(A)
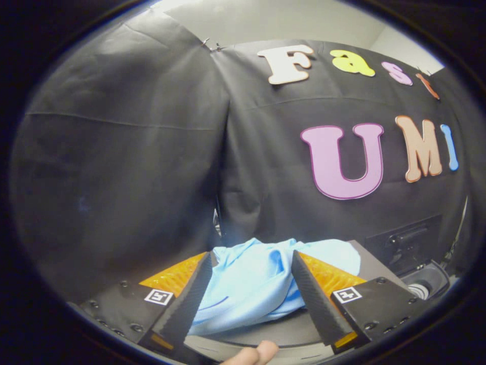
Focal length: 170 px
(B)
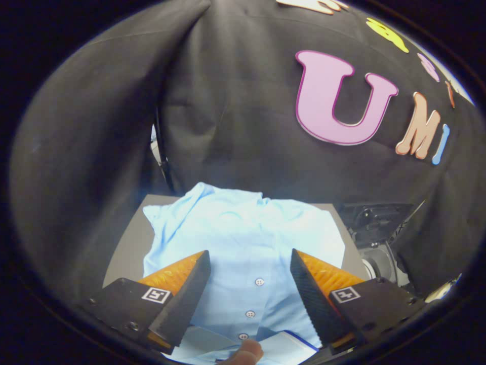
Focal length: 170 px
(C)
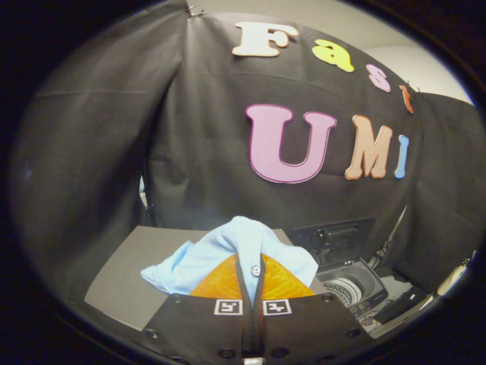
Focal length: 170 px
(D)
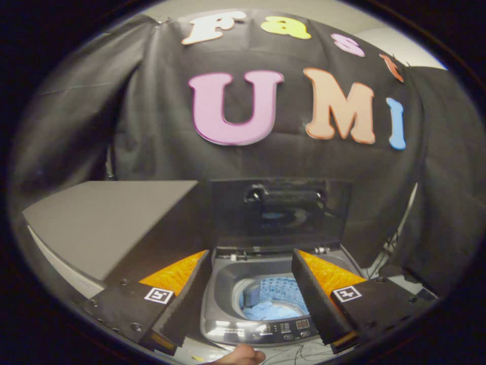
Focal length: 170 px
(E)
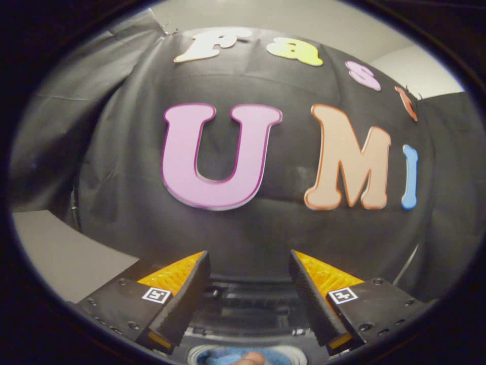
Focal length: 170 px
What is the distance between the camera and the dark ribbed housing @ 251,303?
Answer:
Roughly 0.184m.
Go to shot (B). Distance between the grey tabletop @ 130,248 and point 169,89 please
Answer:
Just about 0.368m.
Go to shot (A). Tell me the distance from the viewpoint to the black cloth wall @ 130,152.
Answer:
Looks like 0.275m.
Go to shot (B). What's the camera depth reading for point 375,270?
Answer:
Roughly 0.392m from the viewpoint.
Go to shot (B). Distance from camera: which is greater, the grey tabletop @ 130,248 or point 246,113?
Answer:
My answer is point 246,113.
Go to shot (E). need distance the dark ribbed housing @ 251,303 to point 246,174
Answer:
Somewhere around 0.305m.
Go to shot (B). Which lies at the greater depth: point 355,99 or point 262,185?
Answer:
Point 262,185 is the farther one.
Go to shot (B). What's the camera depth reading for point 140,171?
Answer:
About 0.317m from the camera.
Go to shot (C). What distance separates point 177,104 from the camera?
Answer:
I'd estimate 0.439m.
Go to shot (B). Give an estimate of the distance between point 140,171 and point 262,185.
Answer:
Roughly 0.381m.
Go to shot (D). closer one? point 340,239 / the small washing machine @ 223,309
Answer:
The small washing machine @ 223,309 is nearer the lens.
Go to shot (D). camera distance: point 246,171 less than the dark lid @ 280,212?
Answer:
No.
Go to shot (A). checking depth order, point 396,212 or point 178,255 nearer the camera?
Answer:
The nearer one is point 178,255.
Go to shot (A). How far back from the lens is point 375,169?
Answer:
0.446m from the camera.
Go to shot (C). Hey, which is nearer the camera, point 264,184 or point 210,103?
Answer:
Point 210,103 is closer to the camera.
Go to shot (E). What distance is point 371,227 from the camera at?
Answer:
Close to 0.384m.
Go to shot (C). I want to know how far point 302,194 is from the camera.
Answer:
I'd estimate 0.601m.
